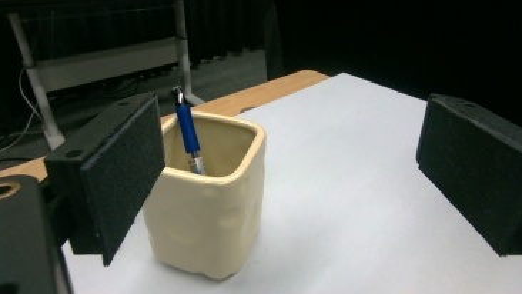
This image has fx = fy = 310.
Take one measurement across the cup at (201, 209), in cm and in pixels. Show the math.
True size ≈ 12.5 cm
Edge pixels: (187, 270), (225, 116)
Apparent size = √((225 − 187)² + (270 − 116)²) = 159 px
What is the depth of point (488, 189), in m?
0.06
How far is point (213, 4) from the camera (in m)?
2.36
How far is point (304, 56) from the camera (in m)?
1.45
